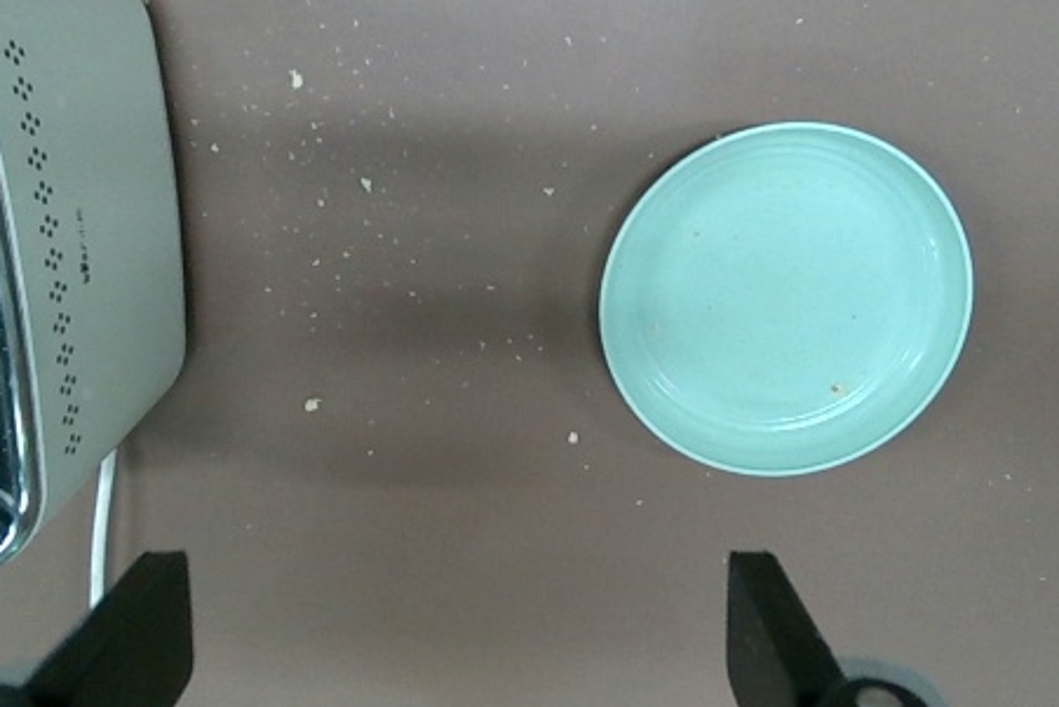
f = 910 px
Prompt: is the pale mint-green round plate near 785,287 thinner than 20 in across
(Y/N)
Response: Y

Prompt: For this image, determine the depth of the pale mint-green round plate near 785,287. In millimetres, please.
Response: 502

